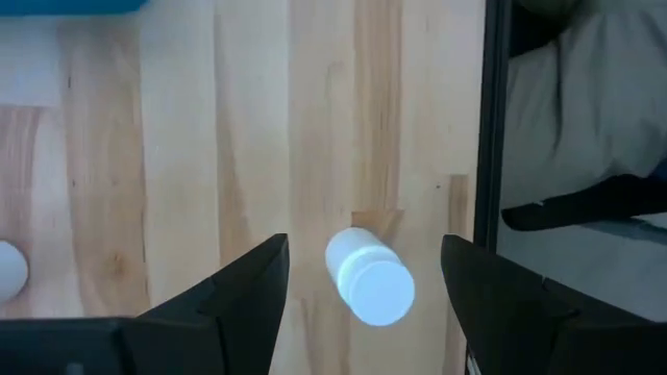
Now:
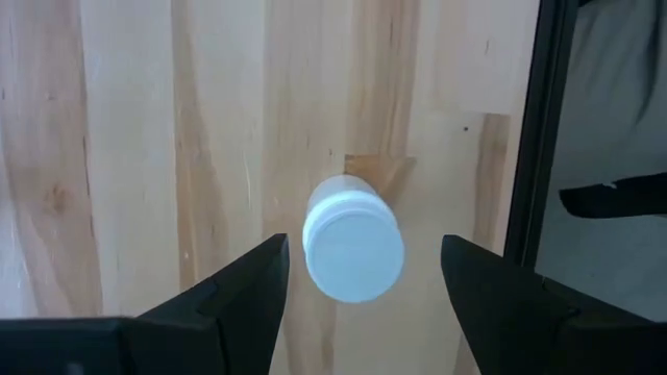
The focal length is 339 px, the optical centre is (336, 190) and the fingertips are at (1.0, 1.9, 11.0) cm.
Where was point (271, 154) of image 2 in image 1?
[296, 216]
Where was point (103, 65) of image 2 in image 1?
[160, 155]
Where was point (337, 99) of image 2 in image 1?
[344, 171]
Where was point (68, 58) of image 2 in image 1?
[130, 152]
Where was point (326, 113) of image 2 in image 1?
[337, 181]
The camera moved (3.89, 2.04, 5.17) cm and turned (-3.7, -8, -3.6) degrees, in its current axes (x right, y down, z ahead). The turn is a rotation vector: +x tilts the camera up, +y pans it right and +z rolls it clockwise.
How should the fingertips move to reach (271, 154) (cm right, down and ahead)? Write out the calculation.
In image 1: (296, 216)
Lens distortion: small
Without the rotation = (296, 216) rotated by (3.7, 8, 3.6) degrees = (343, 193)
Parallax in x = 343 - 271 = 72 px
Pixels from centre = 343 - 336 = 7 px
Depth = (focal length × move right - pixels from centre × move ahead) / parallax = (339 × 3.89 - 7 × 5.17) / 72 = (1318.71 - 36.19) / 72 = 1282.52 / 72 = 17.8 cm
Right of the camera = (x - centre x) × depth / focal length = (271 - 336) × 17.8 / 339 = -3.4 cm
Down from the camera = (y - centre y) × depth / focal length = (154 - 190) × 17.8 / 339 = -1.9 cm
Offset = (right, down, depth) - fingertips = (-3.4, -1.9, 17.8) - (1.0, 1.9, 11.0) = (-4.4, -3.8, 6.8) cm
If I closed now, would that point be between the fingertips? no
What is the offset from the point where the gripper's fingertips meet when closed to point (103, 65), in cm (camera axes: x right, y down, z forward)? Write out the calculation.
In image 1: (160, 155)
Lens distortion: small
Without the rotation = (160, 155) rotated by (3.7, 8, 3.6) degrees = (218, 126)
Parallax in x = 218 - 103 = 115 px
Pixels from centre = 218 - 336 = -118 px
Depth = (focal length × move right - pixels from centre × move ahead) / parallax = (339 × 3.89 - (-118) × 5.17) / 115 = (1318.71 - (-610.06)) / 115 = 1928.77 / 115 = 16.8 cm
Right of the camera ≈ -11.7 cm
Down from the camera ≈ -6.3 cm
Offset = (right, down, depth) - fingertips = (-11.7, -6.3, 16.8) - (1.0, 1.9, 11.0) = (-12.7, -8.2, 5.8) cm
If I closed now, would that point be between the fingertips? no
